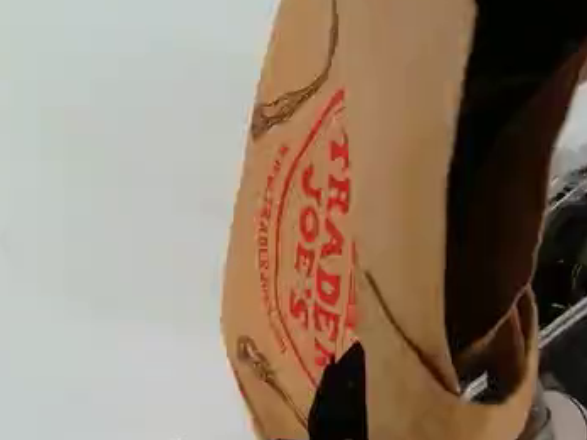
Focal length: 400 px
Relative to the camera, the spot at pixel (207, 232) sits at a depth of 73.6 centimeters.
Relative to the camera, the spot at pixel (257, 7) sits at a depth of 61.4 centimeters.
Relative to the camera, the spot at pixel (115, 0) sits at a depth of 64.5 centimeters.
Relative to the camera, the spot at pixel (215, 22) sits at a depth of 62.9 centimeters.
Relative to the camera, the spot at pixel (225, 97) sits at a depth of 65.8 centimeters.
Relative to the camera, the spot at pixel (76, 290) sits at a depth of 81.7 centimeters.
